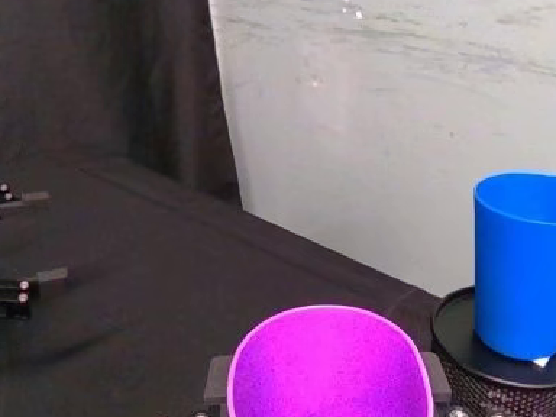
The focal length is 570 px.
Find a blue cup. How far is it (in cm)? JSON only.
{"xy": [542, 225], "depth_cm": 24.7}
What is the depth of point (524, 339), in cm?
28.1
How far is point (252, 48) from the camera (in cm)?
98.1
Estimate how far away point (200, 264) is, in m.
0.556
